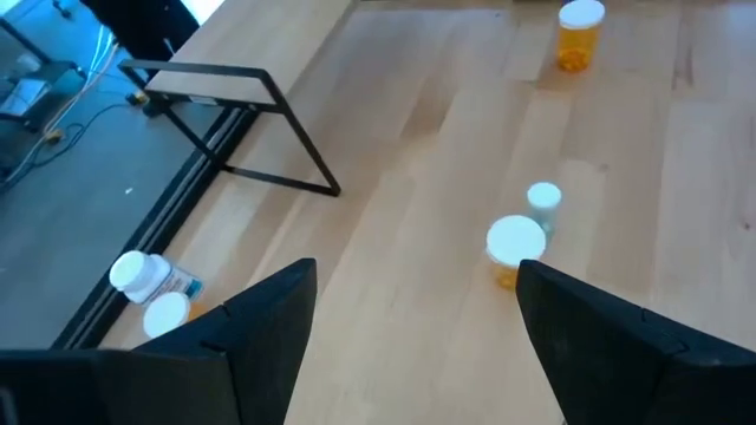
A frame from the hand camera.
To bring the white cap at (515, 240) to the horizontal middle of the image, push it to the left.
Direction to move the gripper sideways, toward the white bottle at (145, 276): left.
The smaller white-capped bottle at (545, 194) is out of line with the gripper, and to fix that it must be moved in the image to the left.
